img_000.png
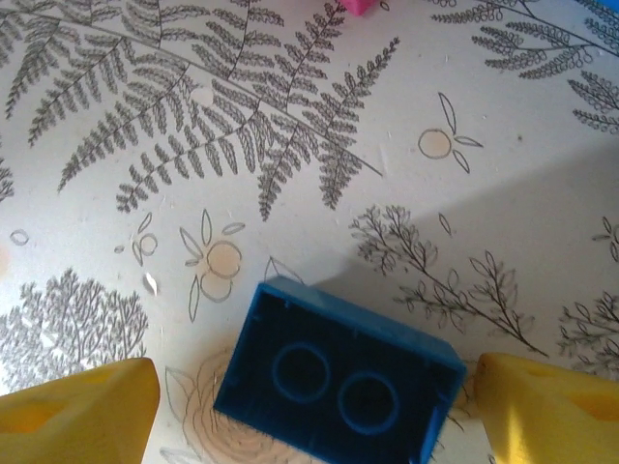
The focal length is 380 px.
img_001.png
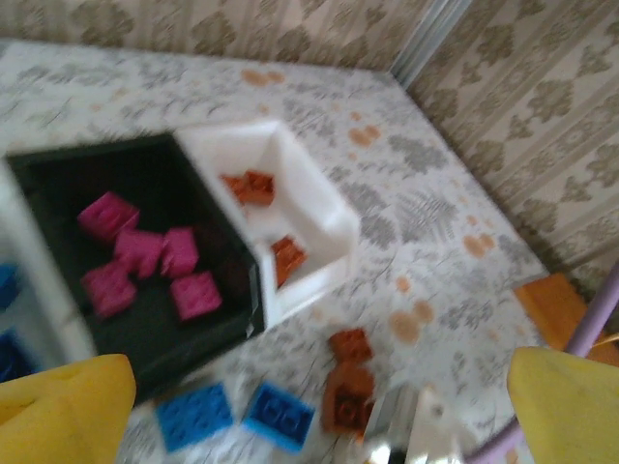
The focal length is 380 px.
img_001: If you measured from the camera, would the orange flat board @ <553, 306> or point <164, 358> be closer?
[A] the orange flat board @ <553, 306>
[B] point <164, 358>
B
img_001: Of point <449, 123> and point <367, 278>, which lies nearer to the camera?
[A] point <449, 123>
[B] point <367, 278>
B
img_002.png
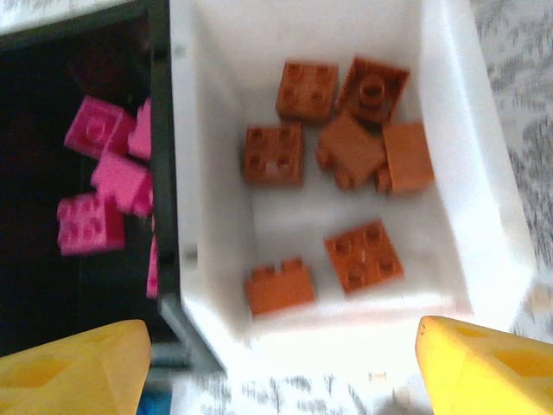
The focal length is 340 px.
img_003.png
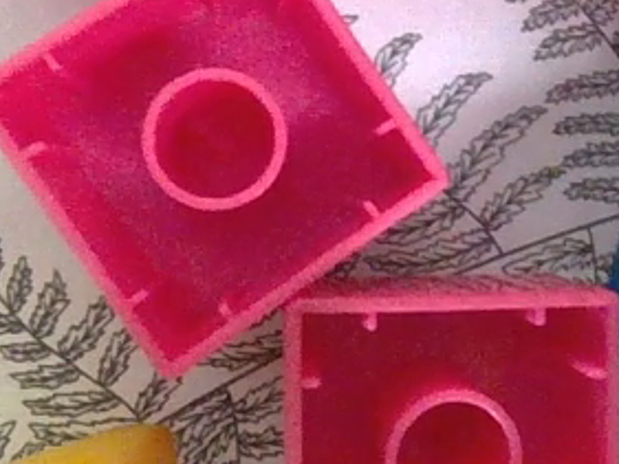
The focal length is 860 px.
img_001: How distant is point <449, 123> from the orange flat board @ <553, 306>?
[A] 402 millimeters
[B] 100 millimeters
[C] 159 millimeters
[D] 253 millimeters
A
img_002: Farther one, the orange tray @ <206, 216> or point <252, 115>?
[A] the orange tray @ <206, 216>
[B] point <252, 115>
B
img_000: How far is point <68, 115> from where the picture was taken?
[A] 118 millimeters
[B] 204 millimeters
A
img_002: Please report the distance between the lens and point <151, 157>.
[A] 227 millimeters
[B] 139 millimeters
B
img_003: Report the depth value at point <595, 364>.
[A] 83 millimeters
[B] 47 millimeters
A
